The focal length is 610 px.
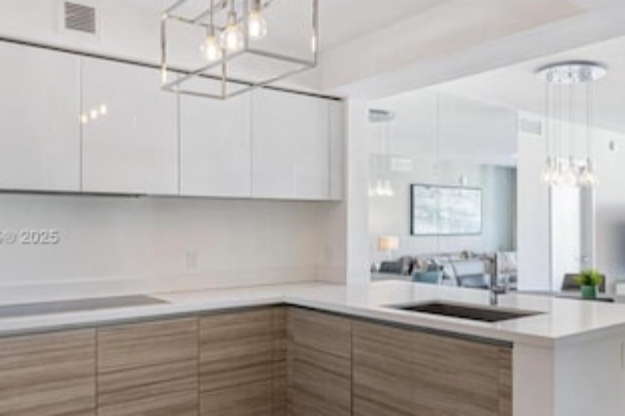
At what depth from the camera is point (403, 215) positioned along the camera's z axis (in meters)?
4.81

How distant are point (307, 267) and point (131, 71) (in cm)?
168

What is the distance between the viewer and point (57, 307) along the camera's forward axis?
327 centimetres

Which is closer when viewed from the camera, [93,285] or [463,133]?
[93,285]

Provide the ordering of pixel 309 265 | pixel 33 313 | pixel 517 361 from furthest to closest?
pixel 309 265, pixel 33 313, pixel 517 361

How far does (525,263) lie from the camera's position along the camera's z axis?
6083mm

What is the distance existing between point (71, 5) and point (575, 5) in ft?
7.79

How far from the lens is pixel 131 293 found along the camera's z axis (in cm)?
371

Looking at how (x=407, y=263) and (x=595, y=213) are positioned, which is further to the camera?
(x=595, y=213)

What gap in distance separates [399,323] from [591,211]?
517 centimetres

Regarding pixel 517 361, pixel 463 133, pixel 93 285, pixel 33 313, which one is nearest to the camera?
pixel 517 361

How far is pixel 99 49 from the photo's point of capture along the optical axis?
11.1 feet

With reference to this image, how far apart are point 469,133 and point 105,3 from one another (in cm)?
348

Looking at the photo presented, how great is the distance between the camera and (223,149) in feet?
12.2

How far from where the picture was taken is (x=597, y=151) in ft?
23.0

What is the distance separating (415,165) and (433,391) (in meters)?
2.81

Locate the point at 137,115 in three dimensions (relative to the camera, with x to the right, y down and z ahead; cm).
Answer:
(-87, -48, 348)

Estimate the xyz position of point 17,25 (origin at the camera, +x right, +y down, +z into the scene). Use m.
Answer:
(-1.29, -0.82, 3.18)

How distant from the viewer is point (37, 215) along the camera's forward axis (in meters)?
3.53

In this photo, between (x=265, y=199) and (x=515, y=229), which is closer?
(x=265, y=199)

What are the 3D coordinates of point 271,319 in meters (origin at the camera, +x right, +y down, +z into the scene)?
(-0.20, 0.62, 3.48)

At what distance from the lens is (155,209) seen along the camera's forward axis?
384cm

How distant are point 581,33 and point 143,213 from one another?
2.60 m
